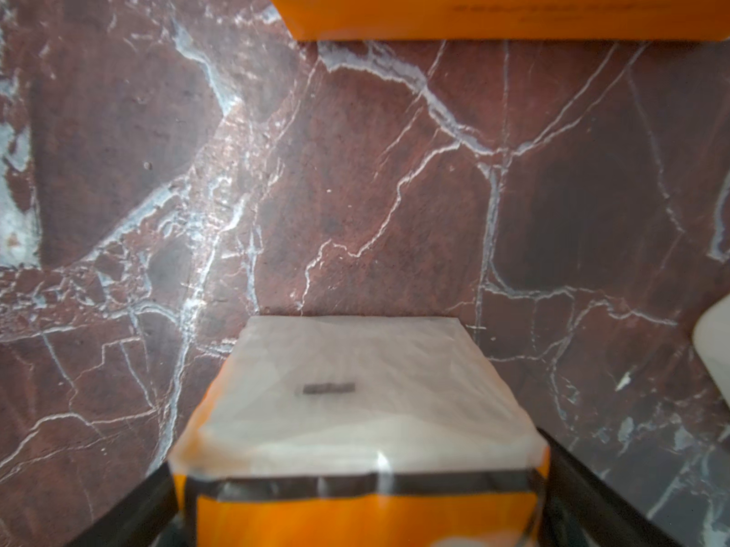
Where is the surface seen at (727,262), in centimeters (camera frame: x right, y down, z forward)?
(16.0, -0.5, 13.2)

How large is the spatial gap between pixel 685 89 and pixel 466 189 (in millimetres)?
90

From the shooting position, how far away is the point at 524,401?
0.148m

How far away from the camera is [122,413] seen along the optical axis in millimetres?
148

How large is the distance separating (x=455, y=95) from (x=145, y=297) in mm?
149

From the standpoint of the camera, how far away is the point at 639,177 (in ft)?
0.404

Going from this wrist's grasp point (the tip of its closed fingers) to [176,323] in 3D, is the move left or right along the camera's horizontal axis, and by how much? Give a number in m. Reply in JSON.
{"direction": "left", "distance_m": 0.085}

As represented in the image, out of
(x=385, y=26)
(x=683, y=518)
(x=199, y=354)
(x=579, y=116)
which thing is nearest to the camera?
(x=385, y=26)

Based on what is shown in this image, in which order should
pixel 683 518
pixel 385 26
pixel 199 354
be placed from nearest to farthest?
pixel 385 26 < pixel 199 354 < pixel 683 518

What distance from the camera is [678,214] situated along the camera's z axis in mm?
127

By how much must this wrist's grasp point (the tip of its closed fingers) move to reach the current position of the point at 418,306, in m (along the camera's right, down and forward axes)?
(0.021, -0.036, 0.040)

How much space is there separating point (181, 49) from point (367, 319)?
0.117 m

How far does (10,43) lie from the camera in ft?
0.362

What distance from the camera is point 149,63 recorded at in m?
0.112

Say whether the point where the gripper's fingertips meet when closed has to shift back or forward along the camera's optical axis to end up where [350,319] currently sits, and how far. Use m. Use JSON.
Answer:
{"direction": "forward", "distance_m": 0.036}

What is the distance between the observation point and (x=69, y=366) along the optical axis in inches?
5.57

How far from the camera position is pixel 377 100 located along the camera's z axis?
116 millimetres

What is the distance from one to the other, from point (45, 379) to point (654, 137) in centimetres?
27.8

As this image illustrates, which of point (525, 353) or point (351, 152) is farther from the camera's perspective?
point (525, 353)

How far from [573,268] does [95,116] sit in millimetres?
200

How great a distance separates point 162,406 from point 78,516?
0.259 feet

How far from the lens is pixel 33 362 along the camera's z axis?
141mm

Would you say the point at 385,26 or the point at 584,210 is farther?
the point at 584,210

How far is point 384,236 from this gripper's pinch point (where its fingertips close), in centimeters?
7.2

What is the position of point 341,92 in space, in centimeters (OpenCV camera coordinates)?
(-0.9, -6.3, 11.5)

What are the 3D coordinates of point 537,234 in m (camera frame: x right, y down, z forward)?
(0.073, -0.016, 0.128)
